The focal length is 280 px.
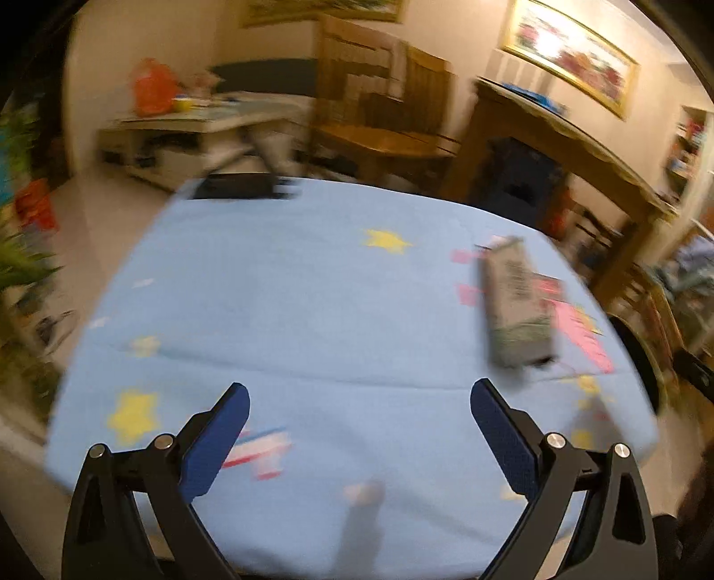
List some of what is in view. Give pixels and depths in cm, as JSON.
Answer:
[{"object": "black phone stand", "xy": [236, 185], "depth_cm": 30.4}, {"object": "wooden dining table", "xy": [557, 130], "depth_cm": 53.4}, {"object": "blurred grey-green box", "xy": [512, 304], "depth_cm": 20.5}]

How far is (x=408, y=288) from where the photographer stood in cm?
23.9

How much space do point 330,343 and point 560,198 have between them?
219.7 centimetres

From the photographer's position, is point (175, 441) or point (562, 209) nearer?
point (175, 441)

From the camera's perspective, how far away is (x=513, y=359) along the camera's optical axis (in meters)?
0.19

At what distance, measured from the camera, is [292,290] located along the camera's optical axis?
212 millimetres

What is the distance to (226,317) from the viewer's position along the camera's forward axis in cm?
18.1

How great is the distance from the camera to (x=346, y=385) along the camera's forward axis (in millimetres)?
165

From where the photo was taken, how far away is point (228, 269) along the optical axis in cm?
21.4

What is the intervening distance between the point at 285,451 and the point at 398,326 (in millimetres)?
121

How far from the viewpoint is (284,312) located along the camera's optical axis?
0.20m

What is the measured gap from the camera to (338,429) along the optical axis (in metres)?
0.14

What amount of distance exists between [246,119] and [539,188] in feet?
4.99

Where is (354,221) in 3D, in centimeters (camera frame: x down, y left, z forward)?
(-9.7, 0.4, 30.1)

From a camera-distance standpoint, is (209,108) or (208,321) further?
(209,108)

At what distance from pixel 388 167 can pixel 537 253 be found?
54.5 centimetres

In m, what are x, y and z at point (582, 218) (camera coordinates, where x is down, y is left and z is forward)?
(-0.652, -1.645, 1.433)

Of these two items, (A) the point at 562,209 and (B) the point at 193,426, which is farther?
(A) the point at 562,209
